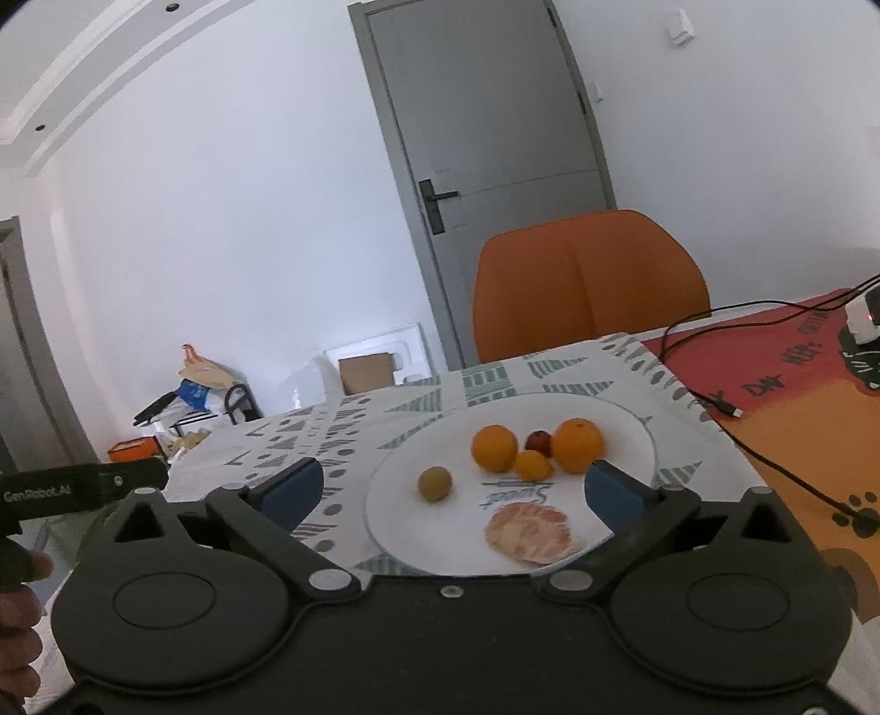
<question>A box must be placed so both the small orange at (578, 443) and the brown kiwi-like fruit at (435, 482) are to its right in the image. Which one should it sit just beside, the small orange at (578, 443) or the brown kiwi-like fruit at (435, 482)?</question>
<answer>The brown kiwi-like fruit.</answer>
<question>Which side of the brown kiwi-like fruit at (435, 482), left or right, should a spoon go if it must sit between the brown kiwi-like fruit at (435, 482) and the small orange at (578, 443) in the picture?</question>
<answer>Right.</answer>
